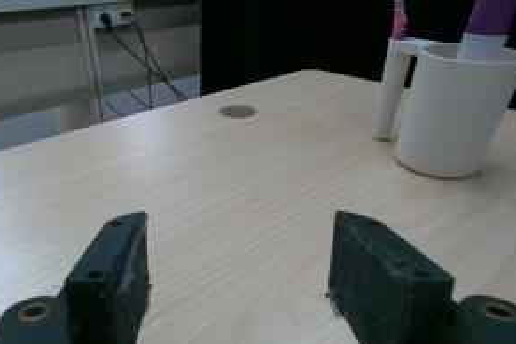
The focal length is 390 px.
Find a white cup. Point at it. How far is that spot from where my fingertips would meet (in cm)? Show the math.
Where the fingertips would meet: pixel (242, 238), depth ≈ 11.4 cm
White cup: pixel (461, 89), depth ≈ 28.6 cm
Ahead = object depth - fingertip depth = 28.6 - 11.4 = 17.2 cm
Right of the fingertips ≈ 17.9 cm
Down from the fingertips ≈ -10.0 cm
Distance = √(ahead² + right² + down²) = √(17.2² + 17.9² + (-10.0)²) = 26.8 cm
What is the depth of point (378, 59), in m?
1.067
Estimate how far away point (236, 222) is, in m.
0.284
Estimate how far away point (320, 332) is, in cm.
19.9
